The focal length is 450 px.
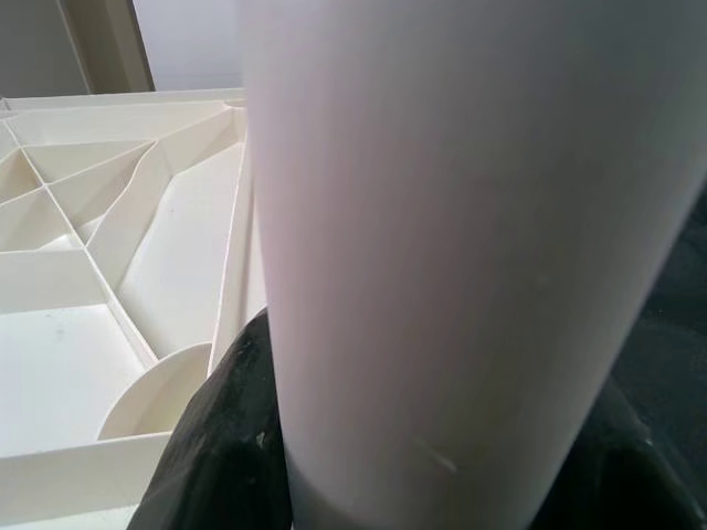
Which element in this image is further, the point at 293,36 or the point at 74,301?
the point at 74,301

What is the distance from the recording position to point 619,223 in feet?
0.150

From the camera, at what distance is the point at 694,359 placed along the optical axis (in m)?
0.189

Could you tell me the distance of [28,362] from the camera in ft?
0.640

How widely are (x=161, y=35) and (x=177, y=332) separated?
46.0 centimetres

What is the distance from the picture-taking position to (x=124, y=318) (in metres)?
0.200

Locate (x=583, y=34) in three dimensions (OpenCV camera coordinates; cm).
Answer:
(2.0, -1.9, 3.8)

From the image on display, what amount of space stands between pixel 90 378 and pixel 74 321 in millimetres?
46

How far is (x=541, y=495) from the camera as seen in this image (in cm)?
6.0

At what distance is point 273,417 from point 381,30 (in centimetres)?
4.8

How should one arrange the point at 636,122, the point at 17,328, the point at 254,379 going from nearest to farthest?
the point at 636,122
the point at 254,379
the point at 17,328

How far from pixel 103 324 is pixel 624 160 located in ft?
0.754

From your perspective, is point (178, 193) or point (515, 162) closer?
point (515, 162)

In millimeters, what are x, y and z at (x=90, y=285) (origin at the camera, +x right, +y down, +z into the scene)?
(-132, 13, 225)

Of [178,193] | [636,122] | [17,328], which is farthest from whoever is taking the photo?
[178,193]

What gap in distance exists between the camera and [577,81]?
3.9cm

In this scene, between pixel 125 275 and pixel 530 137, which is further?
pixel 125 275

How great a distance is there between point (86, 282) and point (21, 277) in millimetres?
29

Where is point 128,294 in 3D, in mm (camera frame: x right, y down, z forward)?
(-110, 17, 219)

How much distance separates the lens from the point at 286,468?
61 mm

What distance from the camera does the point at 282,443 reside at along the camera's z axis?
0.197ft

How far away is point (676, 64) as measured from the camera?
1.51 inches
